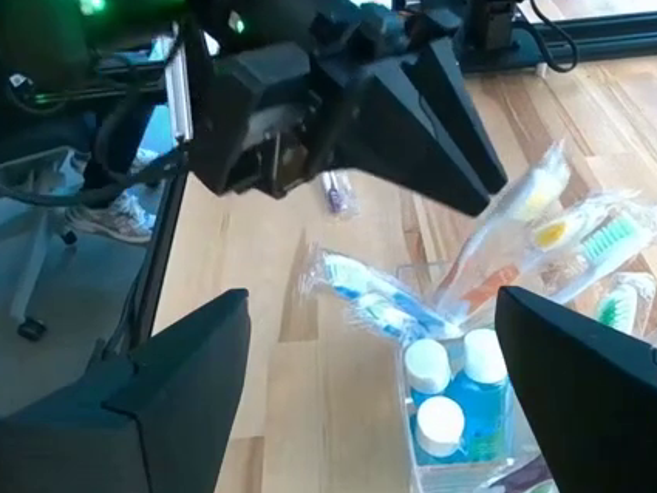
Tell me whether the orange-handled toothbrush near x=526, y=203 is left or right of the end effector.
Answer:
Confirmed: right.
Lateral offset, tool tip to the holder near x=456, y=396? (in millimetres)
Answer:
Should be 54 mm to the right.
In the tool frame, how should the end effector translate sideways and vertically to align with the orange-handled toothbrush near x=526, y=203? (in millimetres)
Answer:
It's 84 mm to the right and 23 mm down in the gripper's frame.
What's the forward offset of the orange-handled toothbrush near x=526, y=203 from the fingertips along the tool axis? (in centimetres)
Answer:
The orange-handled toothbrush near x=526, y=203: 13.6 cm.
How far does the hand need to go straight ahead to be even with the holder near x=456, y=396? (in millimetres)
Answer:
118 mm ahead.
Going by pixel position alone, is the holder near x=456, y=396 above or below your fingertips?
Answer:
In the photo, the holder near x=456, y=396 is below the fingertips.
